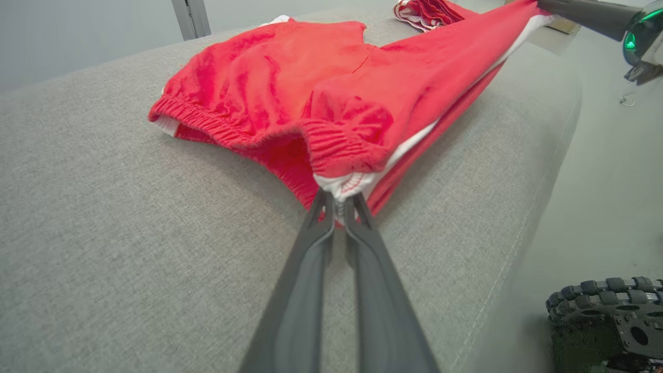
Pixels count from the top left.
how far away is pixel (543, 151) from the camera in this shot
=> Approximately 0.276 meters.
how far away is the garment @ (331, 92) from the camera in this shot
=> Approximately 0.160 meters.
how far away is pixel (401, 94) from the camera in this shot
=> Approximately 0.165 meters.
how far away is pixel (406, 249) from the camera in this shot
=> Approximately 0.171 meters.
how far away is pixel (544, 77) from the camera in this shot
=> Approximately 0.380 meters.
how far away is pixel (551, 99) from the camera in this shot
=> Approximately 0.343 meters.
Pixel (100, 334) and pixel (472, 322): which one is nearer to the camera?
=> Pixel (100, 334), it seems.
